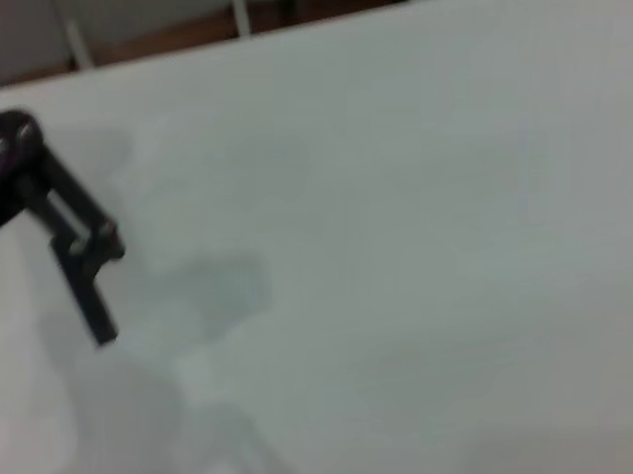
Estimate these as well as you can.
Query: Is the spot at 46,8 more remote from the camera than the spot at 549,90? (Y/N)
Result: Y
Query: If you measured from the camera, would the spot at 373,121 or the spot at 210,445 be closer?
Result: the spot at 210,445
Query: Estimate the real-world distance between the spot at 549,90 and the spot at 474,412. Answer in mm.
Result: 275 mm
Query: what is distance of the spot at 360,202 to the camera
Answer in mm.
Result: 550 mm
